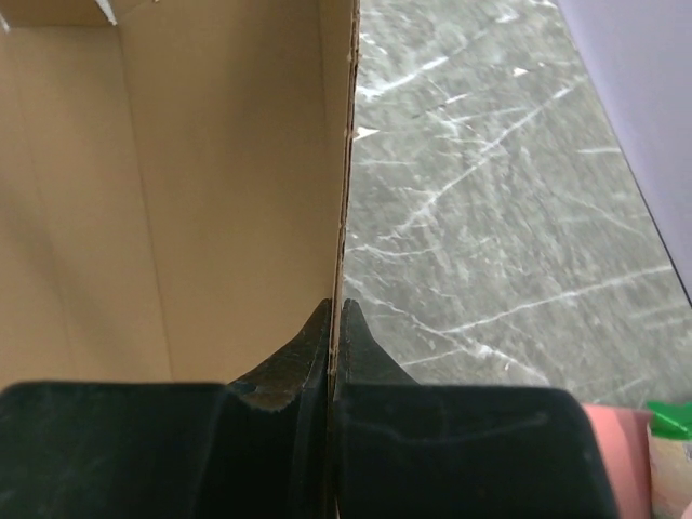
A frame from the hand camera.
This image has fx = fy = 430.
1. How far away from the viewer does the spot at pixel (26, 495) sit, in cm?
approx. 2.9 centimetres
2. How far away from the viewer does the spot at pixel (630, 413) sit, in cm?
approx. 41.7 centimetres
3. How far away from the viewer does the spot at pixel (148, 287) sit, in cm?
approx. 29.7 centimetres
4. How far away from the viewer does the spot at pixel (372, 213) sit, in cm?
approx. 38.3 centimetres
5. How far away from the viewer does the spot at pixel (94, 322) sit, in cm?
approx. 28.9 centimetres
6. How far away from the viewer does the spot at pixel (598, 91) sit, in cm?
approx. 48.1 centimetres
